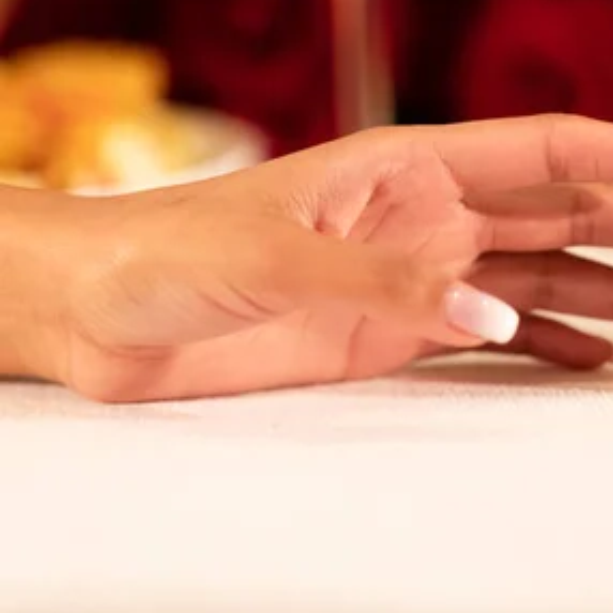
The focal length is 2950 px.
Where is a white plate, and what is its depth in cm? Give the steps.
Location: (211, 153)
Endpoints: (78, 193), (258, 131)
Size in the image = sqrt((258 - 78)^2 + (193 - 131)^2) = 190 px
Physical size: about 6.3 cm
Depth = focal length * physical size / size in the image = 2950 * 6.3 / 190 = 97.8 cm
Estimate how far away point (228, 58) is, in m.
1.385
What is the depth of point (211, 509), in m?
0.630
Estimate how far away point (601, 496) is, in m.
0.633
